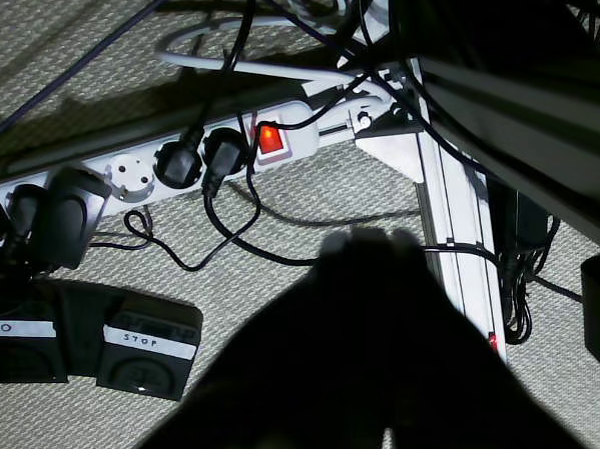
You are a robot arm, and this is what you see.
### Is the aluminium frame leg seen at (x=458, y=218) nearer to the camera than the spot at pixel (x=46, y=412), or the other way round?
The aluminium frame leg seen at (x=458, y=218).

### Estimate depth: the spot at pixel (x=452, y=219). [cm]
49.2 centimeters.

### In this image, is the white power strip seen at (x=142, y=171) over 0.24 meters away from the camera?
Yes.

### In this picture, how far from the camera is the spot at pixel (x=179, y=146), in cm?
46.2 centimeters.

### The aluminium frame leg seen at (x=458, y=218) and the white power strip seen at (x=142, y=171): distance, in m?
0.276 meters.

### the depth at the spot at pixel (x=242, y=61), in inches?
19.1 inches.

